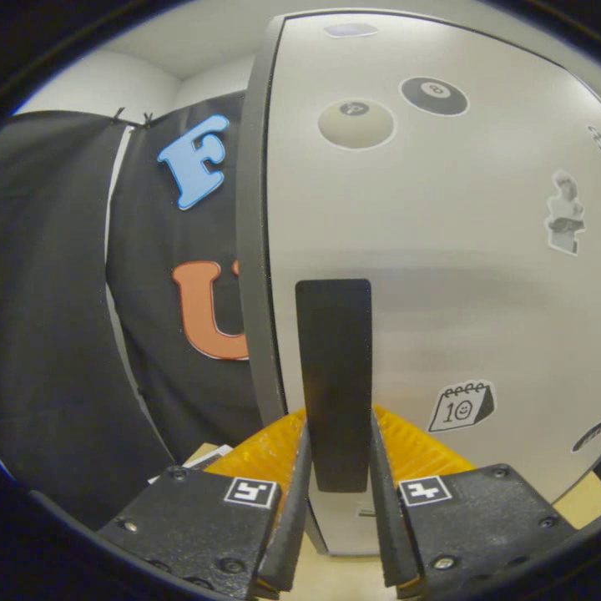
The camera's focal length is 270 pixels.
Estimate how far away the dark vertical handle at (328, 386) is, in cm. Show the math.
Actual size ≈ 3.0 cm
Edges: (304, 386), (371, 386)
Size in pixels = 371 - 304 = 67 px
Depth = focal length · actual size / size in pixels = 270 · 3.0 / 67 = 12.1 cm
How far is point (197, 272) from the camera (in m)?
0.677
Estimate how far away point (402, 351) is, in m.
0.142
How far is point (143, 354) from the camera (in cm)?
73.9
